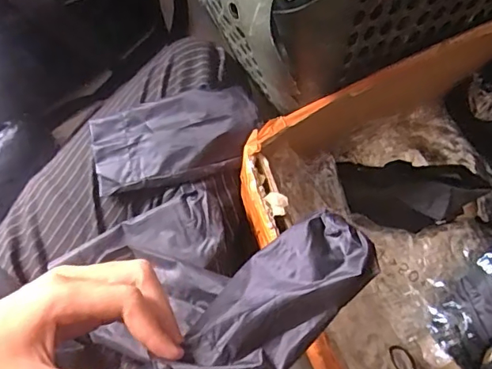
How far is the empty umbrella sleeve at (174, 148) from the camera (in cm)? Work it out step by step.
Edge pixels: (92, 156), (260, 122)
True size ≈ 16.3 cm
Size in pixels = √((260 − 92)² + (156 − 122)²) = 171 px
Focal length ≈ 500 px
Depth = focal length × true size / size in pixels = 500 × 16.3 / 171 = 47.7 cm
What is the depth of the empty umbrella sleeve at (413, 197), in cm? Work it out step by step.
Edge pixels: (337, 175), (491, 188)
True size ≈ 16.6 cm
Size in pixels = √((491 − 337)² + (188 − 175)²) = 155 px
Depth = focal length × true size / size in pixels = 500 × 16.6 / 155 = 53.5 cm
